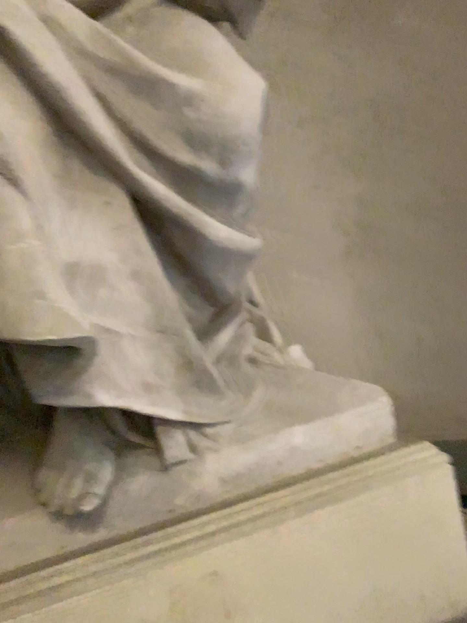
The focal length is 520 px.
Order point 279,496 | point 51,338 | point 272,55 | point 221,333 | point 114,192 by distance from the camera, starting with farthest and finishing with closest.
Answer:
point 272,55
point 221,333
point 279,496
point 114,192
point 51,338

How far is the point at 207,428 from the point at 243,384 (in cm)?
25

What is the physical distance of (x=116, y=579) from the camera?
121 cm

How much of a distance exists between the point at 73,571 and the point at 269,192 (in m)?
1.76

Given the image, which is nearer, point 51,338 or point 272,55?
point 51,338

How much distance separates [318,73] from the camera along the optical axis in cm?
234

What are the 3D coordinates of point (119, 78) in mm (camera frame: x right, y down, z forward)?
(-262, -528, 1186)

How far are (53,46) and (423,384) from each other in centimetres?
196

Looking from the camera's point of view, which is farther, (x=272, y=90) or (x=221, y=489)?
(x=272, y=90)

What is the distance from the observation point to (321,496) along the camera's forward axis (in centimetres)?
139

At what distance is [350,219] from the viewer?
2359 mm

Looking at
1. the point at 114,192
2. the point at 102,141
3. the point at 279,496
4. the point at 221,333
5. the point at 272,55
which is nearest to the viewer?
the point at 102,141

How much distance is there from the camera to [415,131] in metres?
2.19

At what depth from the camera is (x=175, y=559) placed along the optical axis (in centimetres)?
125

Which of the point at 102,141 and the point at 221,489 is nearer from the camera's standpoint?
the point at 102,141

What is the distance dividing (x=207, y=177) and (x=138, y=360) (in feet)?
1.55

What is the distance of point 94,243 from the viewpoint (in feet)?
3.64

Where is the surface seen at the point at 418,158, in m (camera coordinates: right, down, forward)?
(0.78, -0.64, 2.20)

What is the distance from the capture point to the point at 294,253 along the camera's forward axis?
7.95 feet

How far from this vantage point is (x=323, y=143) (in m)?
2.37

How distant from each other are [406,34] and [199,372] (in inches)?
68.0

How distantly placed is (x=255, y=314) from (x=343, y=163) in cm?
83

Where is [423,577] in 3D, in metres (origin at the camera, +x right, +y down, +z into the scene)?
(0.53, 0.76, 1.47)
